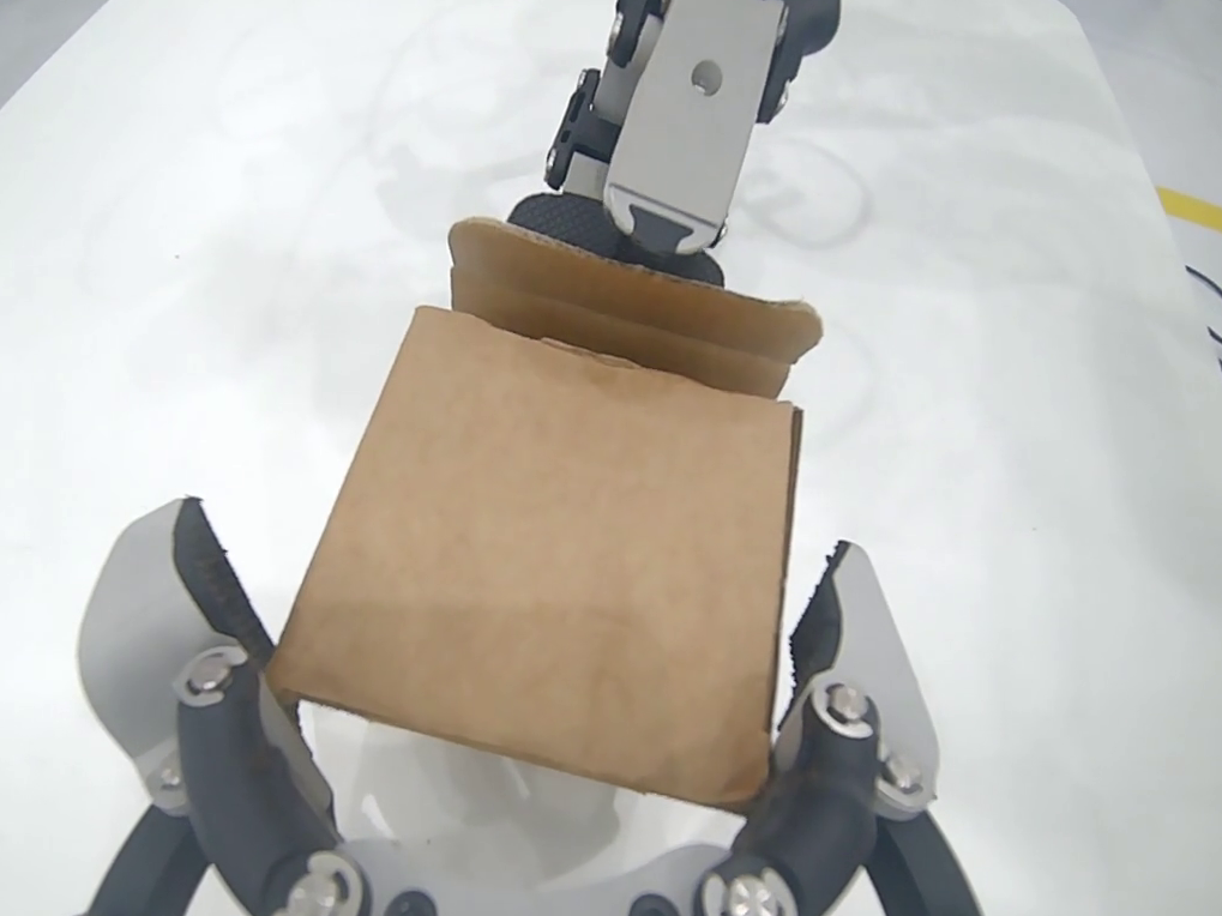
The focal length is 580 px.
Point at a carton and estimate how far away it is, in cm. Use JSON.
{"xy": [548, 548], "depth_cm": 10.8}
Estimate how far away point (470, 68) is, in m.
0.281
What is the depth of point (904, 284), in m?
0.249
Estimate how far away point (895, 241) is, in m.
0.260
